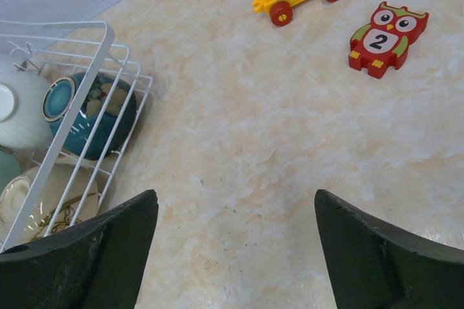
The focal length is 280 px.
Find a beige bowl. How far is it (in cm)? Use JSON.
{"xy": [14, 194], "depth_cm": 32.4}
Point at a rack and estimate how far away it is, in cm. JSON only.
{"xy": [38, 45], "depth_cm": 59.0}
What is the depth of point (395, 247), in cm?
7.5
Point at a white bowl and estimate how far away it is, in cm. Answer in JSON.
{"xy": [8, 96], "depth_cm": 36.8}
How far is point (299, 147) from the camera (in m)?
0.292
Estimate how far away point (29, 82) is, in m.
0.394
